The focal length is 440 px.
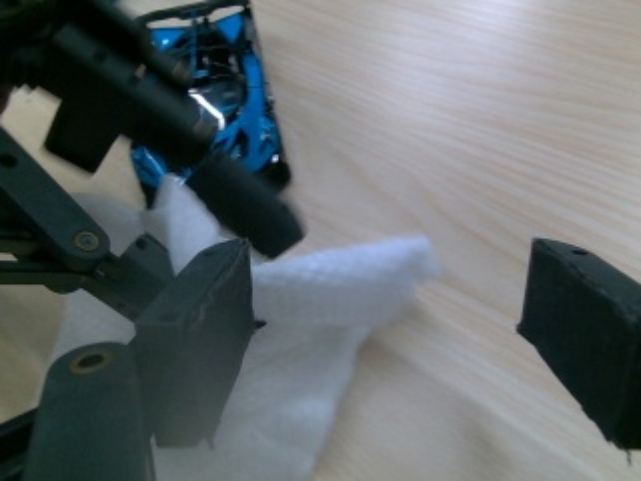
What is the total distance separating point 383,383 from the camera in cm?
14.1

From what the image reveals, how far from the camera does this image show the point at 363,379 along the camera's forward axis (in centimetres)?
14.3

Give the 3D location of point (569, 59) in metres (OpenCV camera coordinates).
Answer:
(0.145, -0.105, 0.241)

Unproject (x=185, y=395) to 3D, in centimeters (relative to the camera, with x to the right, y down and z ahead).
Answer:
(-2.0, 2.3, 6.6)

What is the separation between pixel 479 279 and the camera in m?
0.160

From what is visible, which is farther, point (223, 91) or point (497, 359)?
point (223, 91)

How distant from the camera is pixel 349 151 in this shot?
0.214 meters

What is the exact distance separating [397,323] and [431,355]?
0.016m

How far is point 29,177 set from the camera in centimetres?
9.7

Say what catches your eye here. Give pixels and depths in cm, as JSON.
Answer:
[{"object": "wipe", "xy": [327, 301], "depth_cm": 14.9}]

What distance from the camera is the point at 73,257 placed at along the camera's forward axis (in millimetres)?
95

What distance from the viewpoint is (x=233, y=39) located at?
0.240 metres

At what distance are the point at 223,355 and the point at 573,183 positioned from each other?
0.566 feet

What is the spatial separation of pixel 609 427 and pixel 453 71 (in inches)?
8.75

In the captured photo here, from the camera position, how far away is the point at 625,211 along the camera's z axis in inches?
6.72

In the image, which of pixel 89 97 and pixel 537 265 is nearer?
pixel 537 265

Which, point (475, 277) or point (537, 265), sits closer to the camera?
point (537, 265)

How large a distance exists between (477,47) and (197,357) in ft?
0.863
